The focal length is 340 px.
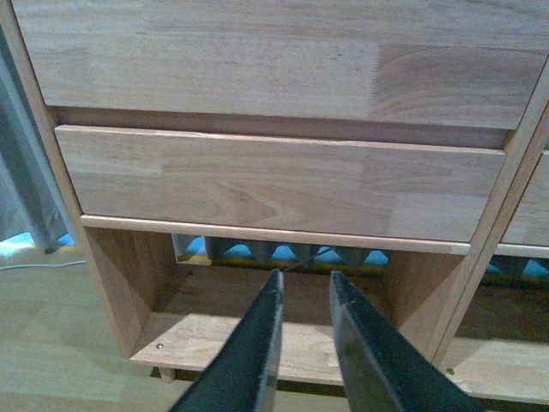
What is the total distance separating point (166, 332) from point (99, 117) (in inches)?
19.63

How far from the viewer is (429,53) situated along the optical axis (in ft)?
1.095

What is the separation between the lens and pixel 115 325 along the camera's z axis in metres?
0.628

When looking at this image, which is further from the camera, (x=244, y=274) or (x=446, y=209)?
(x=244, y=274)

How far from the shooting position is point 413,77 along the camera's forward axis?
348 mm

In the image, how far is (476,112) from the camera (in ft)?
1.186

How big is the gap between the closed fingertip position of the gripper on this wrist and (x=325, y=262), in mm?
893

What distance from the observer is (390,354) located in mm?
67

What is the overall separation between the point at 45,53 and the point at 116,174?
153 mm

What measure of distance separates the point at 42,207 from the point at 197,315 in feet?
2.202

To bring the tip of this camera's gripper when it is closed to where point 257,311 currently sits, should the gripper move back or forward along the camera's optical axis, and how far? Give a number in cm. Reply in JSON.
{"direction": "back", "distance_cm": 2.3}

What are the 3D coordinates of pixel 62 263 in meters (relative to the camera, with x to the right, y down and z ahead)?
(-0.682, 0.170, 1.092)

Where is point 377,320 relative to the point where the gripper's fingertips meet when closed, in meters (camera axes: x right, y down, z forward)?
(0.014, 0.003, -0.025)

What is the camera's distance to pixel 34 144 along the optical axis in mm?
892

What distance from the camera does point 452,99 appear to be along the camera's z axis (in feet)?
1.168

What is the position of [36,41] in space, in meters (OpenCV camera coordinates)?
(-0.258, -0.184, 0.368)

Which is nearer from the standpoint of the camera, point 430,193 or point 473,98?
point 473,98

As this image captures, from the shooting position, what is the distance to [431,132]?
38.5 centimetres

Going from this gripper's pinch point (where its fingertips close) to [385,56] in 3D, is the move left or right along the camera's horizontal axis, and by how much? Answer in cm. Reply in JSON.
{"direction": "right", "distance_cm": 10.2}

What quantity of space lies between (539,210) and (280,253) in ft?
2.126

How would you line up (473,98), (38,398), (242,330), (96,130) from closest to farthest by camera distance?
(242,330), (473,98), (96,130), (38,398)

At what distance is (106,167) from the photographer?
445mm

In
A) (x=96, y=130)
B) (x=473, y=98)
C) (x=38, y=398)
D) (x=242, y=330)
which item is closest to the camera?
(x=242, y=330)

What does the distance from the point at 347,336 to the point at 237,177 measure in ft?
1.197

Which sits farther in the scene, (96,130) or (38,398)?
(38,398)

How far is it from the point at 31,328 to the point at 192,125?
82.5cm

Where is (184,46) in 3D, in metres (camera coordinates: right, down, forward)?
(-0.094, -0.170, 0.353)
